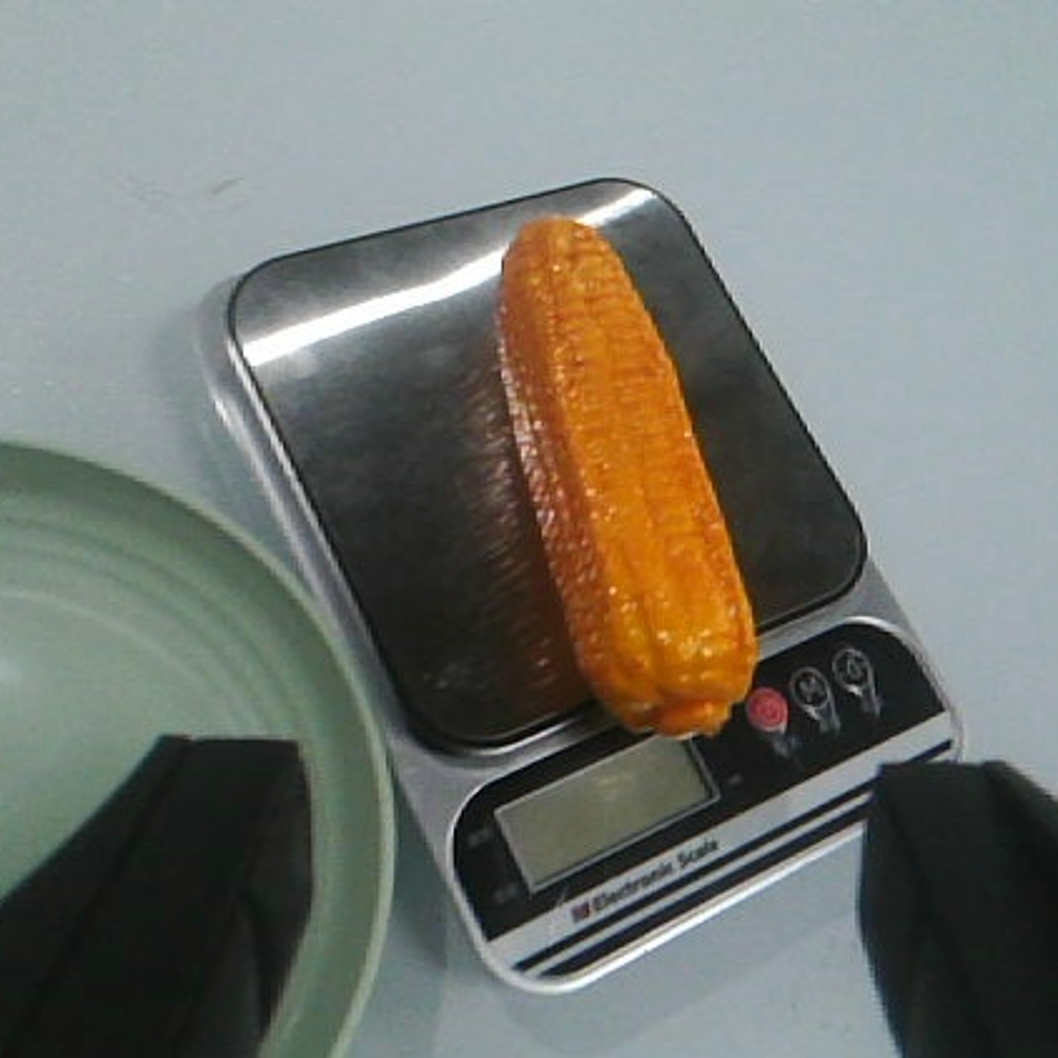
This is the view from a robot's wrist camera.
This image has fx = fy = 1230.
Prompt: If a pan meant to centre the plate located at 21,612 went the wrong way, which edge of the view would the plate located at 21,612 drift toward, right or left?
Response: Left.

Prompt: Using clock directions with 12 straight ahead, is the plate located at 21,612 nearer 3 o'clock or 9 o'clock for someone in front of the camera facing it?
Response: 3 o'clock.

